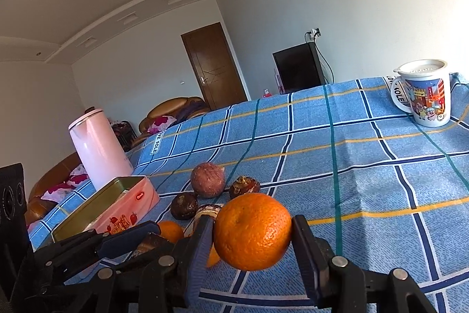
The mandarin orange has a width of forty-one millimetres.
Relative to the camera, the mandarin orange sits at a depth of one hundred one millimetres.
The nearer to the camera, of the pink kettle and the blue checked tablecloth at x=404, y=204, is the blue checked tablecloth.
